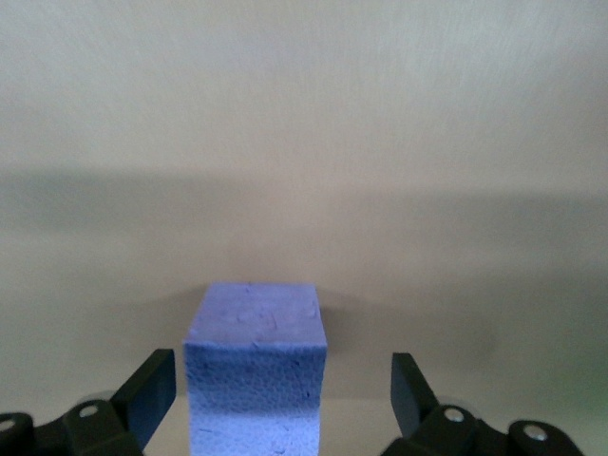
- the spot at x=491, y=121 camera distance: 7.2 inches.
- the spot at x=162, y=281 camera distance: 8.1 inches.
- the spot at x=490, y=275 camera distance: 8.2 inches.
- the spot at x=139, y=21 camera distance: 6.5 inches.
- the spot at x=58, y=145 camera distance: 7.1 inches.
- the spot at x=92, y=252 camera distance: 7.8 inches.
